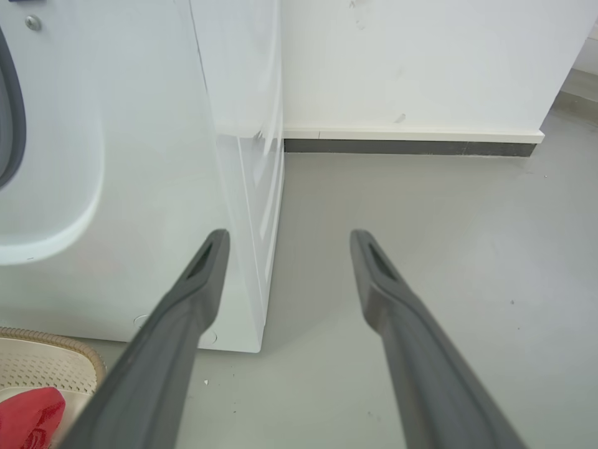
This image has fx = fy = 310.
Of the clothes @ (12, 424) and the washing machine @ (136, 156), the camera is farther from the clothes.
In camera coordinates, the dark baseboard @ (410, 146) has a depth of 84.9 cm.
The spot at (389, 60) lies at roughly 70.1 cm from the camera.
